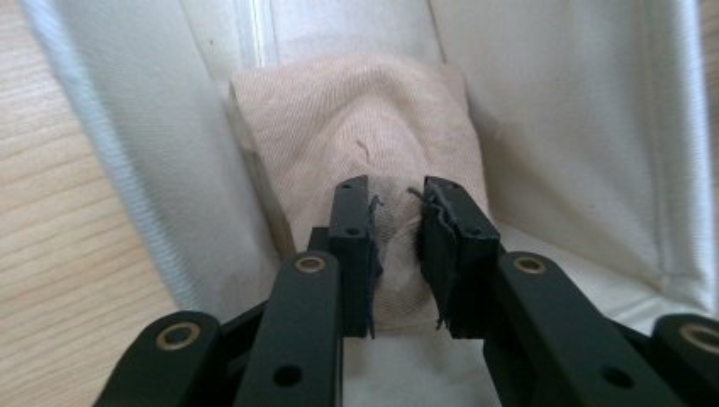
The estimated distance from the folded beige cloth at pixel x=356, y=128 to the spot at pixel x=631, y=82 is 2.6 in.
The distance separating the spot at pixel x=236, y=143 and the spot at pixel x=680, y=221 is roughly 5.1 in.
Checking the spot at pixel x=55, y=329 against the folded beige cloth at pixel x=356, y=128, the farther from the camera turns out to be the spot at pixel x=55, y=329.
